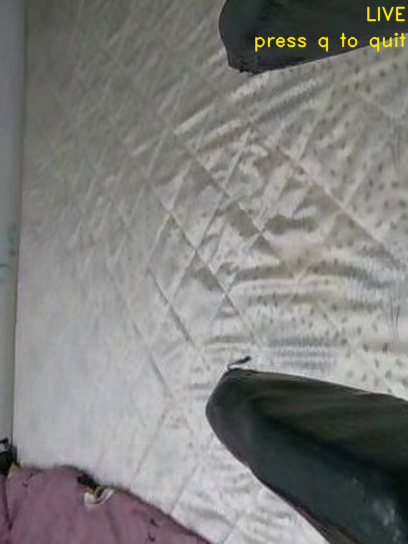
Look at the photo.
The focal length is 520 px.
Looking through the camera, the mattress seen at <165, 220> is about 31.2 in away.
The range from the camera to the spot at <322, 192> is 21.4 in.
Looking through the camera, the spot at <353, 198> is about 20.1 in away.
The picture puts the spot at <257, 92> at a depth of 25.2 in.
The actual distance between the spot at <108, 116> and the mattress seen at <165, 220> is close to 12.6 in.
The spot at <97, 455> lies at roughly 36.6 in from the camera.
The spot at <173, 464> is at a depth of 29.2 in.
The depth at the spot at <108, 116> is 38.9 in.
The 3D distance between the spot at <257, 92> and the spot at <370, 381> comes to 14.6 in.
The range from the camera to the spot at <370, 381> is 19.1 in.
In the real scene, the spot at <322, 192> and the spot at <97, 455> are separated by 25.3 in, point to point.
